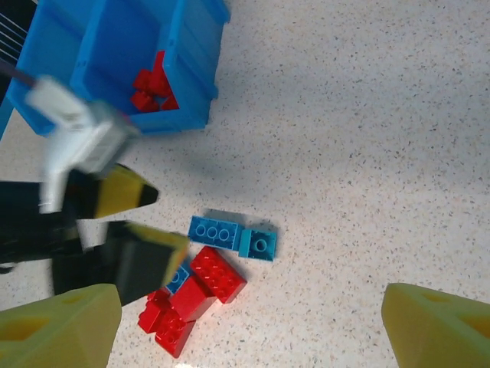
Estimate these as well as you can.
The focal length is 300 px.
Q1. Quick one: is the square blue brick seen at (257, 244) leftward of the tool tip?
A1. No.

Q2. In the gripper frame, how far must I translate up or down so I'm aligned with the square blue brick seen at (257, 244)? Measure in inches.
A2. Down by 5.3 in.

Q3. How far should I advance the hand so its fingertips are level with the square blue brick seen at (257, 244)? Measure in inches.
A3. 8.1 in.

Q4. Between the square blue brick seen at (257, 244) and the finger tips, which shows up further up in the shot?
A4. The square blue brick seen at (257, 244).

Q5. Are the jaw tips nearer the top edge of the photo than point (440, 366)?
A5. Yes.

